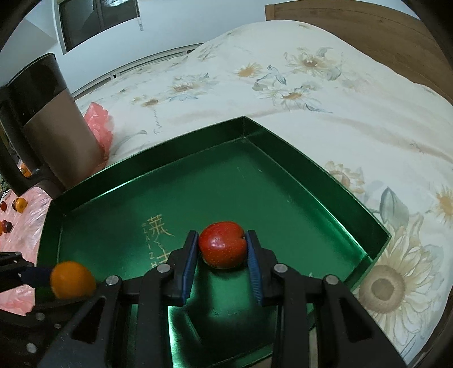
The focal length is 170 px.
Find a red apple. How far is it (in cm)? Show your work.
Position in the image: (222, 245)
Endpoints: (199, 250), (246, 241)
Span in the image = √((246 - 199)² + (250 - 241)²) = 48 px
Real span ≈ 2.9 cm
Distance = focal length · real span / span in the image = 170 · 2.9 / 48 = 10.3 cm
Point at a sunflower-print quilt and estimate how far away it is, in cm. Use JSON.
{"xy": [311, 93], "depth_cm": 29.5}
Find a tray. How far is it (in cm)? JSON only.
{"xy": [283, 198], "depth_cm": 15.7}
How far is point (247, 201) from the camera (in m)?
0.16
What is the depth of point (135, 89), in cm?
53.5
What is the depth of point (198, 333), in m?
0.09
